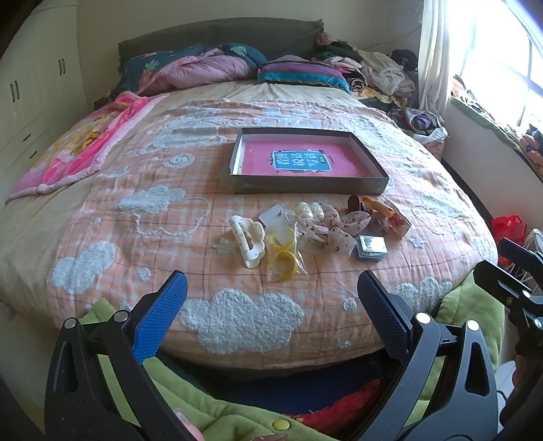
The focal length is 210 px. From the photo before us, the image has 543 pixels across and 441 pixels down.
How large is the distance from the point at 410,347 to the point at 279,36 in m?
2.317

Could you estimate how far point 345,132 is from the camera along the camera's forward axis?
51.5cm

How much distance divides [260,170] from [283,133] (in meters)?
0.163

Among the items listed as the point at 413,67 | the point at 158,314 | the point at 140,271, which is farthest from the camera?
the point at 413,67

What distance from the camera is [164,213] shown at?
1.070 feet

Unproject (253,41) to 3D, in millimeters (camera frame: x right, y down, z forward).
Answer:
(-171, -1699, 1500)

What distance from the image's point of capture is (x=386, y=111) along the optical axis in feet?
4.974

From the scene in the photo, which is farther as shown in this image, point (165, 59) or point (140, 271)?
point (165, 59)

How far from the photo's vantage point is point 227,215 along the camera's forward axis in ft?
1.086

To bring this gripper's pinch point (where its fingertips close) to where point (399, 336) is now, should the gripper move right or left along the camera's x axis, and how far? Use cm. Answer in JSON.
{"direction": "right", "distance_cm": 5.1}

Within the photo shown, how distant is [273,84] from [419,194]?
110.2 centimetres

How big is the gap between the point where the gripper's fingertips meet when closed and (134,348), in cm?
9.4

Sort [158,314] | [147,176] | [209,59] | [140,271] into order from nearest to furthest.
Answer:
[158,314]
[140,271]
[147,176]
[209,59]

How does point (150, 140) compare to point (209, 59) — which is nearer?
point (150, 140)

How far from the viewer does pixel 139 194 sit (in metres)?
0.364

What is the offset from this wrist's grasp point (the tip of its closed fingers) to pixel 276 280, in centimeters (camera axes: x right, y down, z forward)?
(0.6, 4.9, 13.2)

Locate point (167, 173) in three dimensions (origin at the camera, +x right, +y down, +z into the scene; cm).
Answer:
(-22.8, -9.5, 41.2)

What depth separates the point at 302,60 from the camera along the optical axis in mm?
1127

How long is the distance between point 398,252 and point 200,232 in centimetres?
31.9

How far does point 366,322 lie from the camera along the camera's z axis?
9.61 inches

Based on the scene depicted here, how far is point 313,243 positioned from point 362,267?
8.2 cm

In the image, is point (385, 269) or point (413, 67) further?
point (413, 67)

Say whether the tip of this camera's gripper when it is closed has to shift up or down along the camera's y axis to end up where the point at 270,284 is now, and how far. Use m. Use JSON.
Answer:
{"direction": "down", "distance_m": 0.053}

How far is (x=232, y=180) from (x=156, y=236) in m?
0.159

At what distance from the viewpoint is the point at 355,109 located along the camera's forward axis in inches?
31.09

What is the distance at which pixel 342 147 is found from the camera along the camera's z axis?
0.514 metres

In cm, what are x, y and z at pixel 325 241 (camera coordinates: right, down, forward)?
(7.6, 3.5, 28.2)
